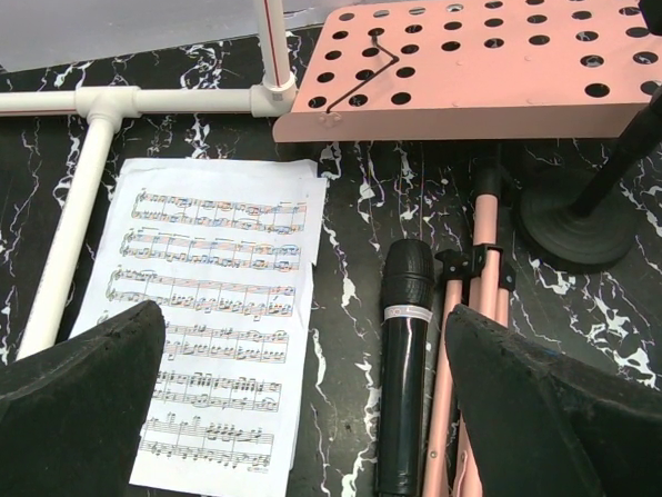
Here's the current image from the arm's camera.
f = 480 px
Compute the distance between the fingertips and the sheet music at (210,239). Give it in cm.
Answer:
33.0 centimeters.
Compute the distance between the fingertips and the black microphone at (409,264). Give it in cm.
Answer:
26.4 centimeters.
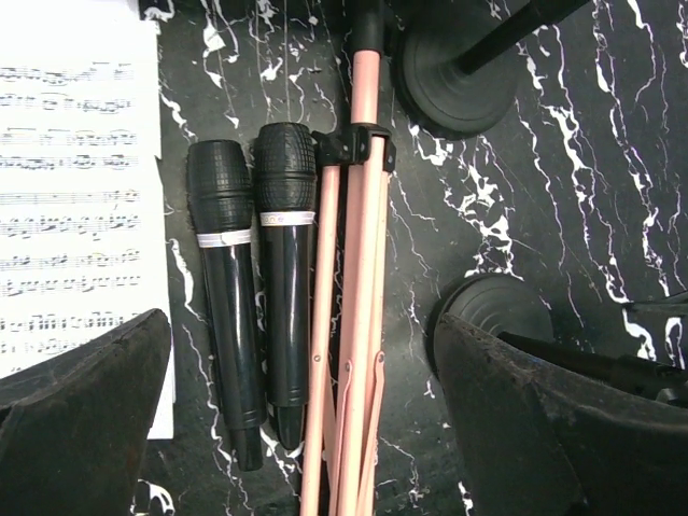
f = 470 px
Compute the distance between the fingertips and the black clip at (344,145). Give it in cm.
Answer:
20.6 centimeters.
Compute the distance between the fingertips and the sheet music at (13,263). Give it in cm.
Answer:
25.9 centimeters.
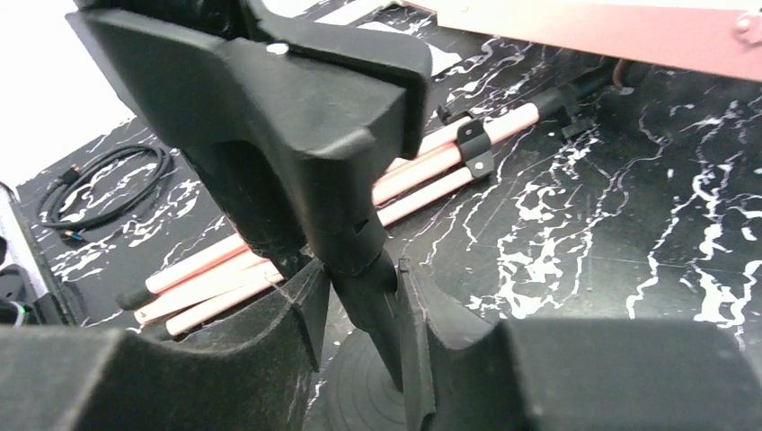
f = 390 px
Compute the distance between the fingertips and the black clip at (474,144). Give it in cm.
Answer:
21.8 centimeters.
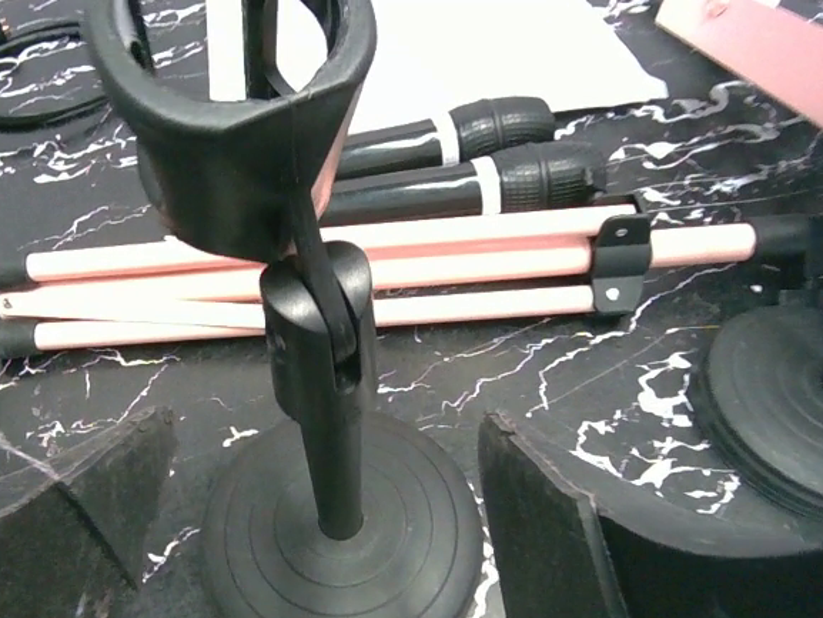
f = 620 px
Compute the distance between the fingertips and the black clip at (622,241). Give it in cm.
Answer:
20.9 centimeters.
